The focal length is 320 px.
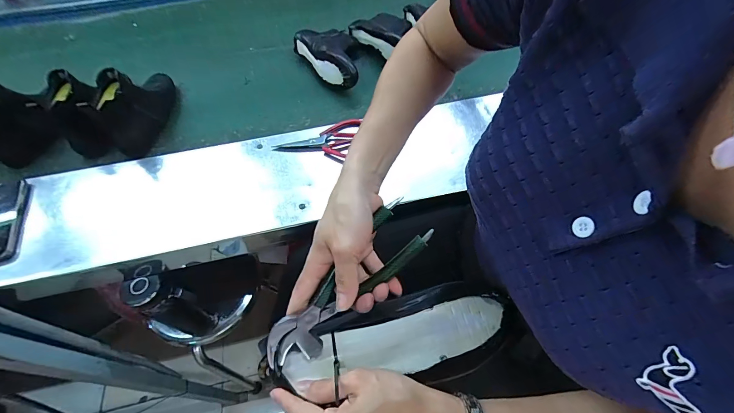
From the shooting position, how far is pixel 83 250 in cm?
54.0

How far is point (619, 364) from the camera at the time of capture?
0.188 meters

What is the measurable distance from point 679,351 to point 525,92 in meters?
0.168

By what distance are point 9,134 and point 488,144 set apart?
91.7 centimetres

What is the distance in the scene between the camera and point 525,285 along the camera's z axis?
0.237 m

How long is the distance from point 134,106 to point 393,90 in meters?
0.591

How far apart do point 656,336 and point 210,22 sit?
125.5cm

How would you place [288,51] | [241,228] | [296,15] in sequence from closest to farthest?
[241,228] < [288,51] < [296,15]

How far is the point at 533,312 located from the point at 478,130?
50.1 cm

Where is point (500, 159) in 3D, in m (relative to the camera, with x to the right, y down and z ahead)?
(0.095, -0.034, 0.230)

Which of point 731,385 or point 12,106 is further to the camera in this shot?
point 12,106

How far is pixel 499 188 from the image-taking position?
0.766 feet

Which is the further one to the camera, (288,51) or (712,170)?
(288,51)

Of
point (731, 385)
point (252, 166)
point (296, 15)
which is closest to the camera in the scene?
point (731, 385)

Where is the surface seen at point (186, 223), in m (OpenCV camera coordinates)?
(-0.320, 0.031, 0.574)

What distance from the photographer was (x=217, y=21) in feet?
3.384

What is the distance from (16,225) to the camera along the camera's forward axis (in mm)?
574

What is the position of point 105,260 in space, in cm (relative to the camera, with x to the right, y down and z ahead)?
(-43.1, 8.9, 53.2)

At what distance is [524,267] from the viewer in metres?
0.233

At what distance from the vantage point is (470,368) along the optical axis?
0.312 metres

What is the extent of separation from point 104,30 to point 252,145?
2.547 feet

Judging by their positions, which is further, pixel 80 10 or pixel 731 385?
pixel 80 10

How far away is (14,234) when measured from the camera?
0.563m
